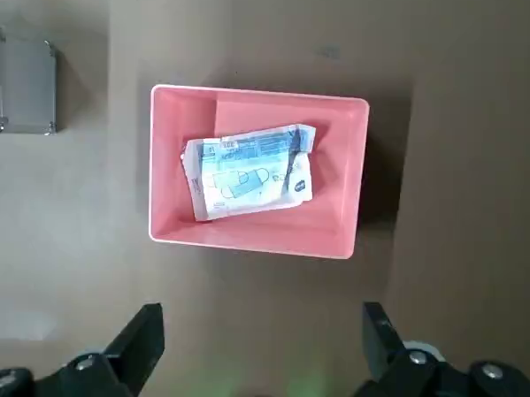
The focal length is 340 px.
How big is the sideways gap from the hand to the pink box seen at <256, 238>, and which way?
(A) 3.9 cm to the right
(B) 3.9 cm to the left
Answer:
(B)
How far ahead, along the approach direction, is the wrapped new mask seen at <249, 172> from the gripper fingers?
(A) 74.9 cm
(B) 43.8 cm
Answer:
(B)
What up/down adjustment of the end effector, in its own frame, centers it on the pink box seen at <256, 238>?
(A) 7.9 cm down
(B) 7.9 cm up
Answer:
(A)
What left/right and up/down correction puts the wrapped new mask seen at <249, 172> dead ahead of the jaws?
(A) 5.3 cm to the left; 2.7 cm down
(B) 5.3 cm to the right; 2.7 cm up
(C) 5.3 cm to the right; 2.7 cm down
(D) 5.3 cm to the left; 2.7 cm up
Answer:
(D)
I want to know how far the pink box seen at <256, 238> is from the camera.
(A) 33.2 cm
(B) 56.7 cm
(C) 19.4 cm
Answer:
(B)
